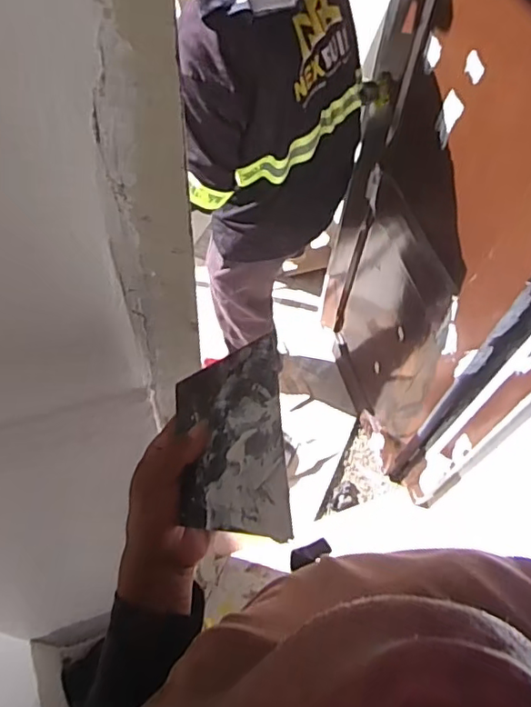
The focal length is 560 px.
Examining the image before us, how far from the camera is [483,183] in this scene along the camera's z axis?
0.98 metres

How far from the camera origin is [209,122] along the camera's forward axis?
891 millimetres

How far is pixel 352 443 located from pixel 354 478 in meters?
0.12

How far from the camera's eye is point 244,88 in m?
0.86

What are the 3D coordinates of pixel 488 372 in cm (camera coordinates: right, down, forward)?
(46.6, 3.9, 117.9)

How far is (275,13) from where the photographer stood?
834mm

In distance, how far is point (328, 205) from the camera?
50.28 inches

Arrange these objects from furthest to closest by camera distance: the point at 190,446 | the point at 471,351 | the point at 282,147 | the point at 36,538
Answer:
1. the point at 471,351
2. the point at 282,147
3. the point at 36,538
4. the point at 190,446

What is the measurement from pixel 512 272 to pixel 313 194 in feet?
1.55

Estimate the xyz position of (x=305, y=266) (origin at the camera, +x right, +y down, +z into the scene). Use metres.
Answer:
(0.161, -0.352, 2.291)

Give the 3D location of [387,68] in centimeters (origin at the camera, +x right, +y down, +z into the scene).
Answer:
(25.8, -60.2, 119.3)

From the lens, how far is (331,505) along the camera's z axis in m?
1.87

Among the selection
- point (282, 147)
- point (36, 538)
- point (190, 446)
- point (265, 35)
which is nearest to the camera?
point (190, 446)

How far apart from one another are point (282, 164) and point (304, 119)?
86 millimetres

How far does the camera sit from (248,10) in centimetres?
79.2

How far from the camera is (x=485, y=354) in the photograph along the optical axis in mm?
1153

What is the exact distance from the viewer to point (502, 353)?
3.671ft

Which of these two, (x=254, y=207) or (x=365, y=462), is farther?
(x=365, y=462)

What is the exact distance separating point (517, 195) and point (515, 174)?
0.03 metres

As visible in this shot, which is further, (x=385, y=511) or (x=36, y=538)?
(x=385, y=511)

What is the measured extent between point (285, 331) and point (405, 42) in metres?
1.23

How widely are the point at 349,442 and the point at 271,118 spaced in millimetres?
1285

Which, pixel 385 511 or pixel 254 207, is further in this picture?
pixel 385 511
